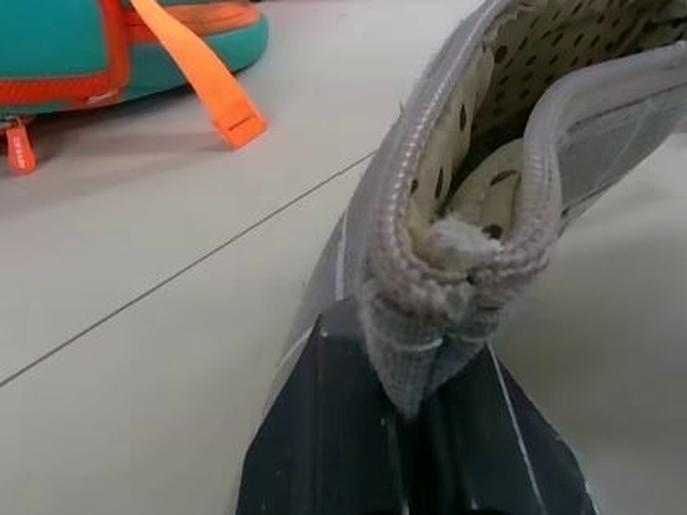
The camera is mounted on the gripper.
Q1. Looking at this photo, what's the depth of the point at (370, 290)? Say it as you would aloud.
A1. Six centimetres

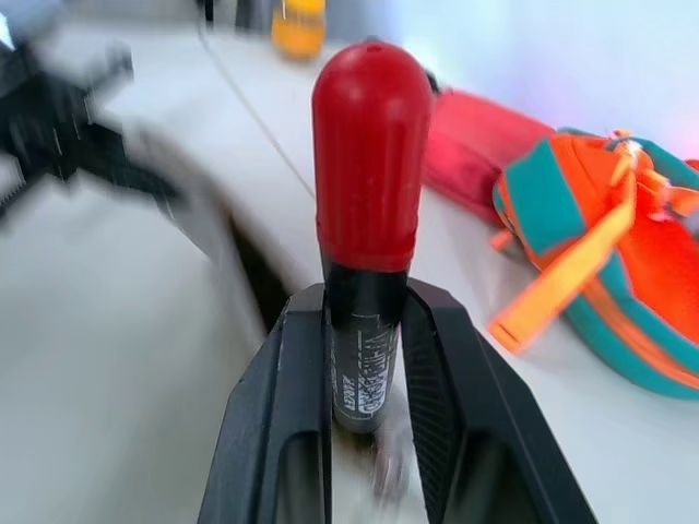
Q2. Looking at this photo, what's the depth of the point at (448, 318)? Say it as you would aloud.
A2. Eight centimetres

